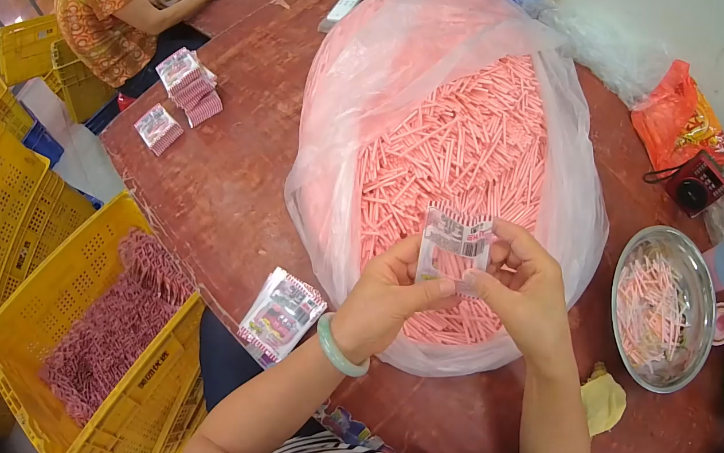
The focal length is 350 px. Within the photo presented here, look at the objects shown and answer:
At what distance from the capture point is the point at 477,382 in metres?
0.406

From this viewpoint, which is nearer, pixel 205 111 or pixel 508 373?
pixel 508 373

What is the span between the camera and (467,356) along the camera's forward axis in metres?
0.369

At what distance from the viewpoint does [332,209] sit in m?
0.410

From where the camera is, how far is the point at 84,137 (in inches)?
65.09

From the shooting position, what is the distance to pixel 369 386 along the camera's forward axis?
420 mm

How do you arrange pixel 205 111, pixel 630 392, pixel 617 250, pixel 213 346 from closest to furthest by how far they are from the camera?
pixel 630 392 < pixel 617 250 < pixel 213 346 < pixel 205 111

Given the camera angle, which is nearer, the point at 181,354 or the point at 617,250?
the point at 617,250

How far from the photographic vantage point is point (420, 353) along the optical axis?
0.383 metres

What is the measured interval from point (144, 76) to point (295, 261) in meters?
0.899

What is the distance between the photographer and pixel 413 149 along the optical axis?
446mm

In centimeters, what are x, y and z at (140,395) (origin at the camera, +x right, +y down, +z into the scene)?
(-40.8, 32.1, 50.2)

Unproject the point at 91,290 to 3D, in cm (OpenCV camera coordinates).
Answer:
(-70.9, 18.1, 71.4)

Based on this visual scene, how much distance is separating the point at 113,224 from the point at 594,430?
106.4 centimetres

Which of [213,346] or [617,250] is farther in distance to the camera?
[213,346]

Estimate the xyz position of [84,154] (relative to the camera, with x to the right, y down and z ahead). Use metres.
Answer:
(-1.657, -0.403, 1.584)

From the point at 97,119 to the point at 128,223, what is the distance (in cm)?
86.3

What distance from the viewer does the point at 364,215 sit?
17.29 inches

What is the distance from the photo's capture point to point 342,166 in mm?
413

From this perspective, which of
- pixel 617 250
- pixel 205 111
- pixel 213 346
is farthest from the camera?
pixel 205 111

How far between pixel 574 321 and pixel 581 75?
0.519 m

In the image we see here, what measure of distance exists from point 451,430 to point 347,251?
0.267m

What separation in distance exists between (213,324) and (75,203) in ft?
2.629
